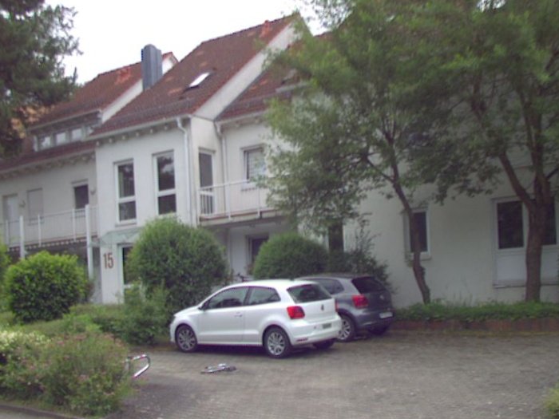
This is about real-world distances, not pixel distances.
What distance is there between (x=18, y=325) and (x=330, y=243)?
6.76 m

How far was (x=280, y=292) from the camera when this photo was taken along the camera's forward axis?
50.0 feet

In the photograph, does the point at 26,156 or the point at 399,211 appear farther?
the point at 26,156

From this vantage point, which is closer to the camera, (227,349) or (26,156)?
(227,349)

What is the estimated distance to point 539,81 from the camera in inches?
705

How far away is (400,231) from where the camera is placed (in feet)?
69.8

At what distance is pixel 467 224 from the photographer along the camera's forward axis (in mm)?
20366

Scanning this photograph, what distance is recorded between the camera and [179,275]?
16891 mm

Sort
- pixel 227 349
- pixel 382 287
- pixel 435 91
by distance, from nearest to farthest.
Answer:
1. pixel 227 349
2. pixel 382 287
3. pixel 435 91

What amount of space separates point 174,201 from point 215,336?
8580mm

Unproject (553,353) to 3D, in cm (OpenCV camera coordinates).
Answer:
(282, 146, 844)

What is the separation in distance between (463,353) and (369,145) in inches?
532

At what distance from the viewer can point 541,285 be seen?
16.2 metres

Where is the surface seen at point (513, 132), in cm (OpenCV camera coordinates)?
(551, -172, 1989)

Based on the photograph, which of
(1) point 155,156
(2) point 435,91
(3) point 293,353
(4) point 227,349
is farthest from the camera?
(1) point 155,156

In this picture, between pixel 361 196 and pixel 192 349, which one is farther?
pixel 361 196

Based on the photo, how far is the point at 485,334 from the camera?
10185 mm

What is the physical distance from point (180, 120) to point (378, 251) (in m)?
9.98

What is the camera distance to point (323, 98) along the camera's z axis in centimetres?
1865

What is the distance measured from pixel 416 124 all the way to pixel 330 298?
14.2 ft

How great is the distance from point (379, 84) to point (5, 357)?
10.9 m

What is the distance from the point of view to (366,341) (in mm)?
9935

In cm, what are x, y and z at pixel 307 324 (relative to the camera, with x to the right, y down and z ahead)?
(42, 169, 1202)
